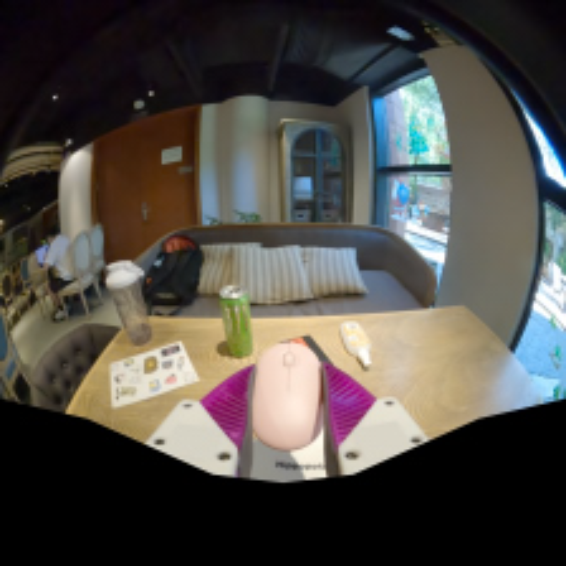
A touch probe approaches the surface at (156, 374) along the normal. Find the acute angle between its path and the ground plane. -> around 89°
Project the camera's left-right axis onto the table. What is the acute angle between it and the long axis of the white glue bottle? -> around 80°
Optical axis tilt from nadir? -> around 66°
